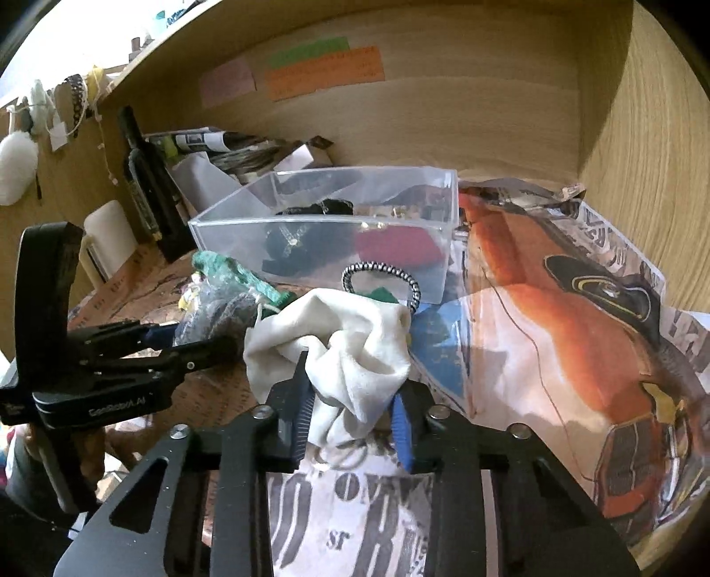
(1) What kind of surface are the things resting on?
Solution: A surface covered with printed paper or fabric, with wood panels around it
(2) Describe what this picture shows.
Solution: A black gripper holds or reaches for a crumpled white cloth in front of a clear box, with a dark bottle and another black gripper-like device on the left.
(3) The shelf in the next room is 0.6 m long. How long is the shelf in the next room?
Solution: 0.6 m
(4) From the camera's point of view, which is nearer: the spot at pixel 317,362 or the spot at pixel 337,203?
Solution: The spot at pixel 317,362
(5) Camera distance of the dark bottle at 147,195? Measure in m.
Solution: About 0.322 m
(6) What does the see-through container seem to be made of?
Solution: It seems to be made of clear plastic.
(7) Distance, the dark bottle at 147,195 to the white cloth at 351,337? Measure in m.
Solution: About 0.417 m
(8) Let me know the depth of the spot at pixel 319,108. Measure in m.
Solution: About 0.385 m
